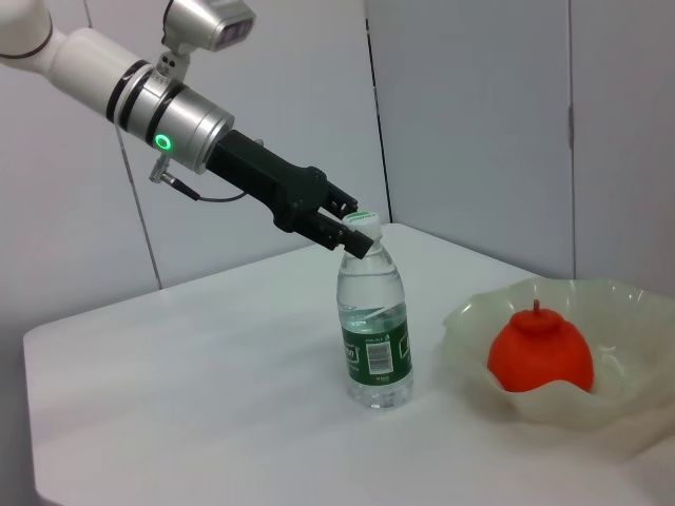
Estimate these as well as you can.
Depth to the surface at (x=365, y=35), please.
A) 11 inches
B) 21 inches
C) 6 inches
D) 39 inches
D) 39 inches
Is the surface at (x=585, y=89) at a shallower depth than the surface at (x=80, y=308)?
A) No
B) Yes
B) Yes
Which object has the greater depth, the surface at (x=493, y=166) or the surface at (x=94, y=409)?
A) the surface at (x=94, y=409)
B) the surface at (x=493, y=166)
B) the surface at (x=493, y=166)
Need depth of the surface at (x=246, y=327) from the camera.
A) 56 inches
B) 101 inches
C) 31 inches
C) 31 inches
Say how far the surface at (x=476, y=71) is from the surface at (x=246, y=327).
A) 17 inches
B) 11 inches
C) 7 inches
A) 17 inches
